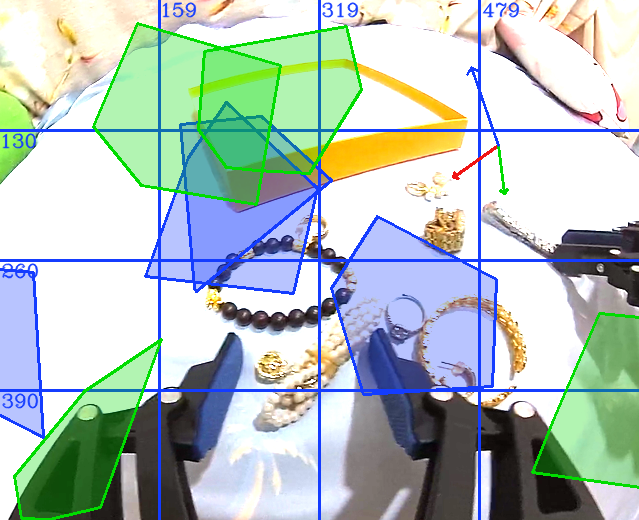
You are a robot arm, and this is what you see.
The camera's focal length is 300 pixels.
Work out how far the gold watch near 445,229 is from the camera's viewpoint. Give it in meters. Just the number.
0.152
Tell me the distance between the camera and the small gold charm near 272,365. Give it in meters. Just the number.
0.117
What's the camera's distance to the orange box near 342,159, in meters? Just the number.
0.183
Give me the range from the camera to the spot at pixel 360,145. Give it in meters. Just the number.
0.181
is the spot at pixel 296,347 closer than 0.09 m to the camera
no
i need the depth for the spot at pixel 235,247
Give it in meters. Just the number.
0.160
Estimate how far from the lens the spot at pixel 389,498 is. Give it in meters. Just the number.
0.084
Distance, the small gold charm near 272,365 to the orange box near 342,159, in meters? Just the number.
0.132
